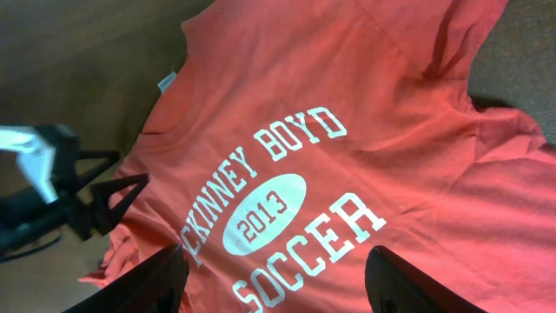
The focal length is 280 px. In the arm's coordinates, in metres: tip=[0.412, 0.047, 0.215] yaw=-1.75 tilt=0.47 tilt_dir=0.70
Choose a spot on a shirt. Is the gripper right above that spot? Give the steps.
Shirt: at (321, 152)
Spot straight below the gripper: (351, 162)
Gap right in the image ~ -0.031 m
Gap up in the image ~ 0.010 m
Image right, in the arm's axes = (cos(yaw), sin(yaw)) = (cos(-1.75), sin(-1.75)) = (-0.178, -0.984)
Image up, in the arm's axes = (-sin(yaw), cos(yaw)) = (0.984, -0.178)
Move = gap right * image right + gap up * image up = -0.031 * (-0.178, -0.984) + 0.010 * (0.984, -0.178) = (0.015, 0.029) m
New position = tip + move = (0.412, 0.047) + (0.015, 0.029) = (0.427, 0.076) m
Distance to move = sqrt(0.015**2 + 0.029**2) = 0.033 m
Lined up (within 0.02 m)? 0.033 >= 0.02, so no
